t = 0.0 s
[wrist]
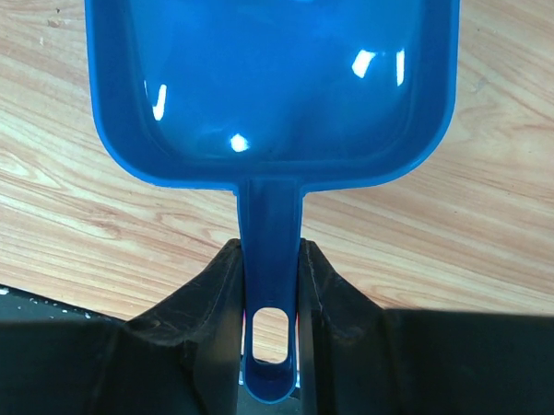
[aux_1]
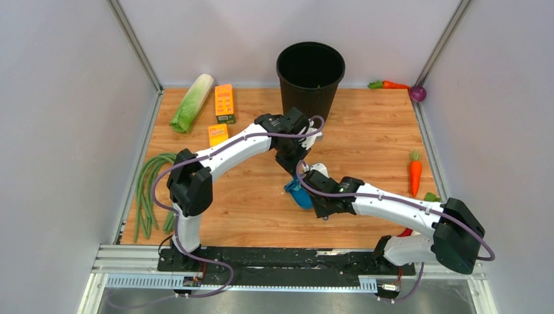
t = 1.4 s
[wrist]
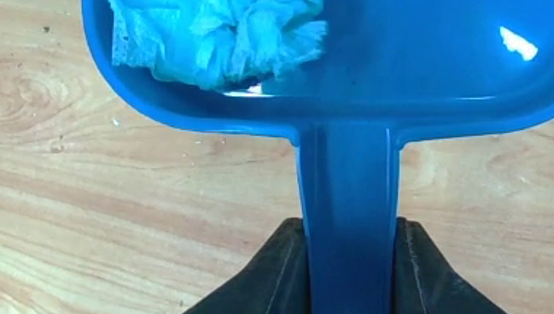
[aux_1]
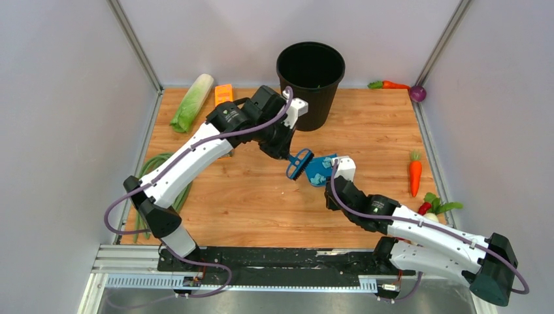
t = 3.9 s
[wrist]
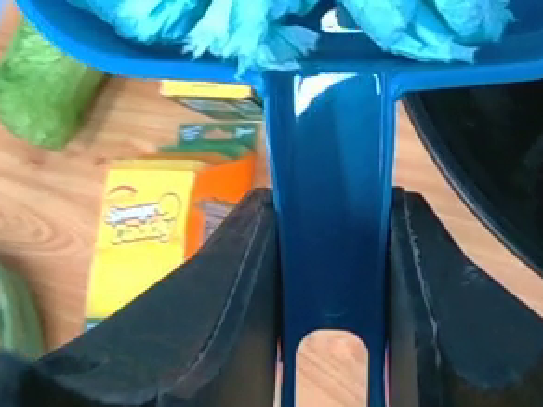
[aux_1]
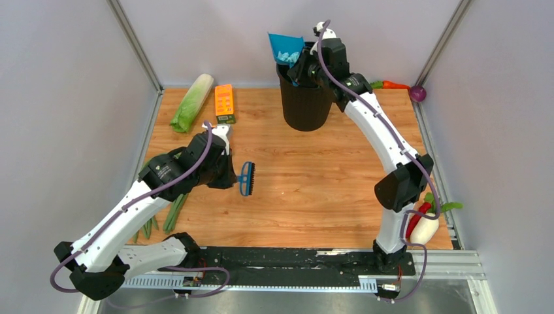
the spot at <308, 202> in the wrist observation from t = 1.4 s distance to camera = 12.7cm
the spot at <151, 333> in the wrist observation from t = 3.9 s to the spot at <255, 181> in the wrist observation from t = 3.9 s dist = 46.7cm
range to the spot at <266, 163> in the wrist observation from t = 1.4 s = 25.2cm
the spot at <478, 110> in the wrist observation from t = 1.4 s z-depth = 13.3cm
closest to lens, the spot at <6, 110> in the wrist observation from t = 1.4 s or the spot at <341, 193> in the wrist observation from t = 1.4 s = the spot at <341, 193> in the wrist observation from t = 1.4 s
